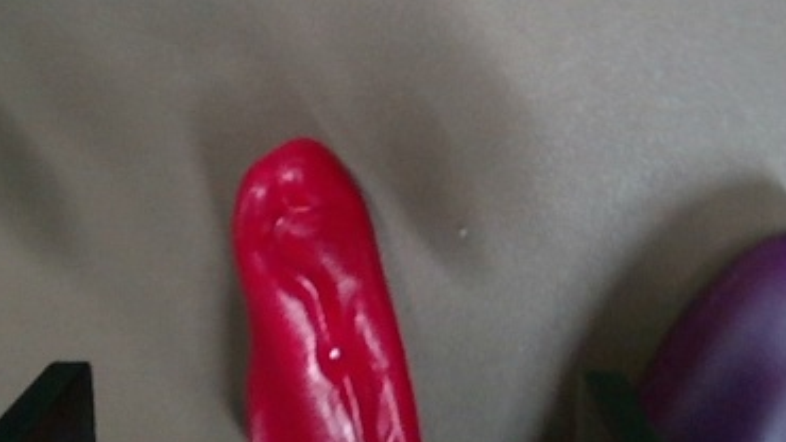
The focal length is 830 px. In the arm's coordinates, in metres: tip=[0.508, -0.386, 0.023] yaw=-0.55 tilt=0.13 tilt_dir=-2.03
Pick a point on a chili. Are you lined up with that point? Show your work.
Chili: pixel (334, 402)
Where the gripper would land: (337, 416)
Error right in the picture ≈ -0.001 m
Error up in the picture ≈ 0.007 m
Picture right, in the arm's axes = (cos(yaw), sin(yaw)) = (cos(-0.55), sin(-0.55)) = (0.853, -0.523)
Picture up, in the arm's axes = (-sin(yaw), cos(yaw)) = (0.523, 0.853)
Move = error right × picture right + error up × picture up = -0.001 × (0.853, -0.523) + 0.007 × (0.523, 0.853) = (0.003, 0.006) m
New position = tip + move = (0.508, -0.386) + (0.003, 0.006) = (0.511, -0.380) m
Length of the move = √(0.003² + 0.006²) = 0.007 m
Lined up (within 0.02 m)? 0.007 < 0.02, so yes
